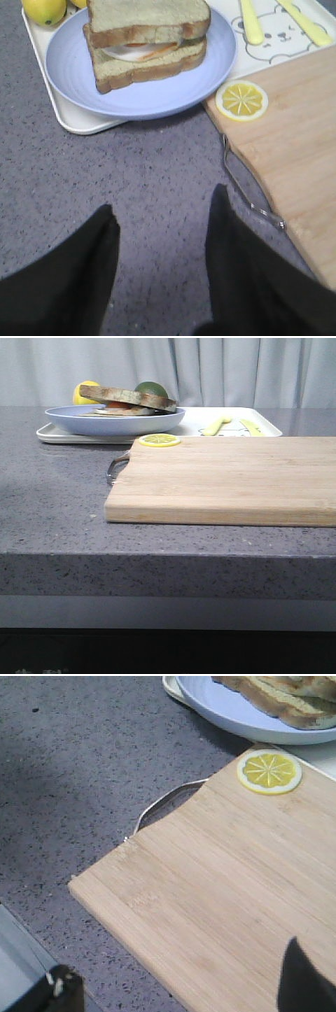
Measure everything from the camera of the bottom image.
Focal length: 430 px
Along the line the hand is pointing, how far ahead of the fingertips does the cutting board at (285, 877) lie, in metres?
0.212 metres.
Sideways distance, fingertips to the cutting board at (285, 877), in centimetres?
Right by 8.5 centimetres.
